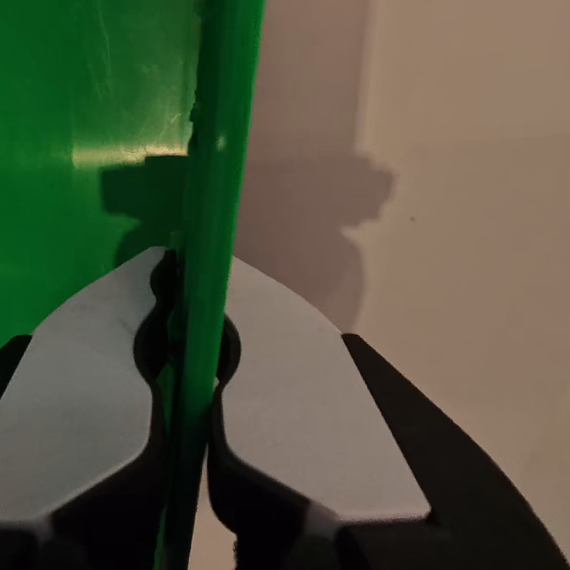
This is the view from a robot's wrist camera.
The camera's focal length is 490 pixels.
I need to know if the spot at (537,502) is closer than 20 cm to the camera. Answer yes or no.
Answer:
no
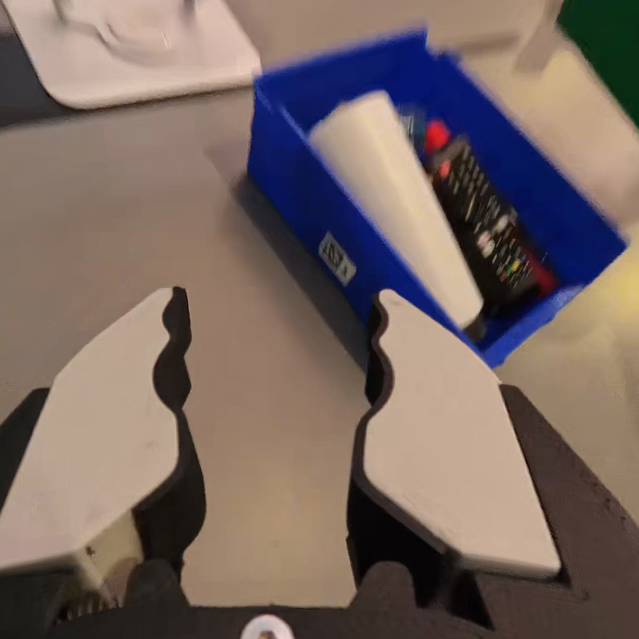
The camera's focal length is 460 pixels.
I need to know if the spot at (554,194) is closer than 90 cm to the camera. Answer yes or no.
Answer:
yes
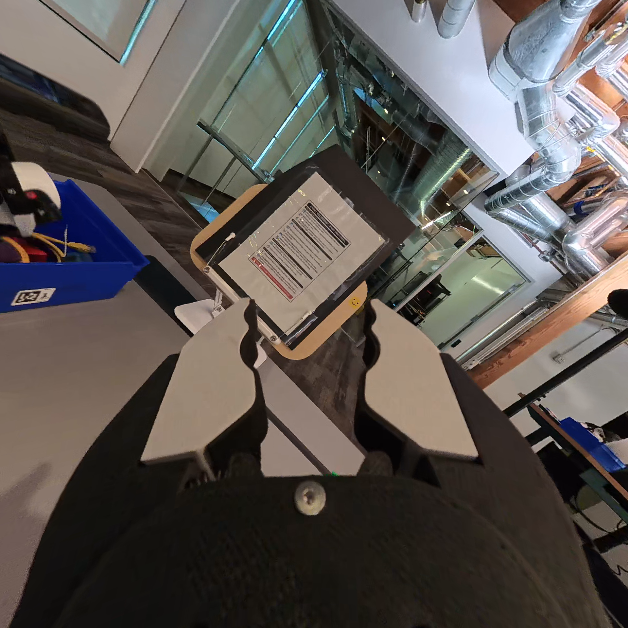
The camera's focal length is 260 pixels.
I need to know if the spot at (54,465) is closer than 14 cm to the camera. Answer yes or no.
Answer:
no
